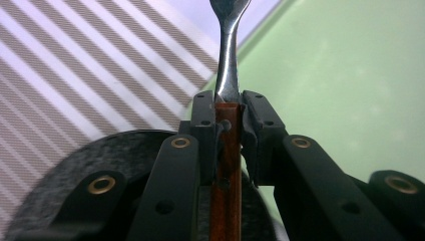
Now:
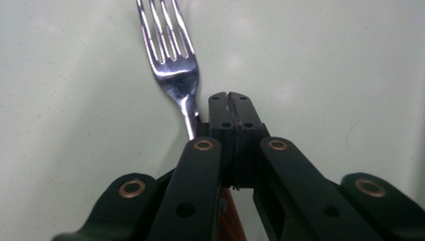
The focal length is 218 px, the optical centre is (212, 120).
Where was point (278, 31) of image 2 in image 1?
[408, 100]
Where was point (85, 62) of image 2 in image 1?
[309, 90]
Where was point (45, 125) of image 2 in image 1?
[287, 115]
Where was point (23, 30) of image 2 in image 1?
[283, 65]
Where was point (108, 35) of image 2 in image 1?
[321, 79]
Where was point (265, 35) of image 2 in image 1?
[400, 101]
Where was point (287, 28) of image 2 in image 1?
[413, 100]
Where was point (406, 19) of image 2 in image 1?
out of view
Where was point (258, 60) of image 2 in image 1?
[393, 113]
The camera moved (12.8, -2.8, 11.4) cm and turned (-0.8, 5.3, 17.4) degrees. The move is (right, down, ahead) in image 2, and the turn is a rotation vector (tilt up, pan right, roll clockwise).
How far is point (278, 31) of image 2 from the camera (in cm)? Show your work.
Match in image 1: (408, 100)
Lens distortion: small
With the camera's turn undone = (408, 100) rotated by (0.8, -5.3, -17.4) degrees = (361, 48)
Parallax in x = 361 - 278 = 83 px
Pixels from centre = 361 - 212 = 149 px
Depth = (focal length × move right - pixels from centre × move ahead) / parallax = (218 × 12.8 - 149 × 11.4) / 83 = (2790.4 - 1698.6) / 83 = 1091.8 / 83 = 13.2 cm
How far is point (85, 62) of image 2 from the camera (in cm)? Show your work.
Match in image 1: (309, 90)
Lens distortion: small
With the camera's turn undone = (309, 90) rotated by (0.8, -5.3, -17.4) degrees = (273, 64)
Parallax in x = 273 - 85 = 188 px
Pixels from centre = 273 - 212 = 61 px
Depth = (focal length × move right - pixels from centre × move ahead) / parallax = (218 × 12.8 - 61 × 11.4) / 188 = (2790.4 - 695.4) / 188 = 2095 / 188 = 11.1 cm
